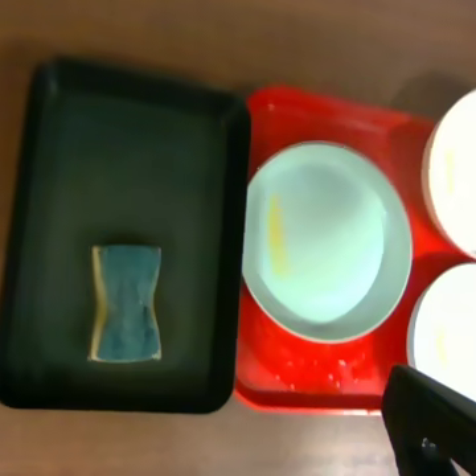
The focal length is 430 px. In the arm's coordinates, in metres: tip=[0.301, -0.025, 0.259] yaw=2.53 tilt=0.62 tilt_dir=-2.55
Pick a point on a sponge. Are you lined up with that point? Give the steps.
Sponge: at (126, 303)
Where the gripper would land if lowered straight down: (92, 316)
Error right in the picture ≈ 0.025 m
Error up in the picture ≈ 0.011 m
Picture right, in the arm's axes = (cos(yaw), sin(yaw)) = (cos(2.53), sin(2.53)) = (-0.819, 0.574)
Picture up, in the arm's axes = (-sin(yaw), cos(yaw)) = (-0.574, -0.819)
Move = error right · picture right + error up · picture up = 0.025 · (-0.819, 0.574) + 0.011 · (-0.574, -0.819) = (-0.027, 0.005) m
Goal = tip + move = (0.301, -0.025) + (-0.027, 0.005) = (0.274, -0.020) m
Length of the move = √((-0.027)² + 0.005²) = 0.027 m
Lined up (within 0.02 m)? 0.027 ≥ 0.02, so no
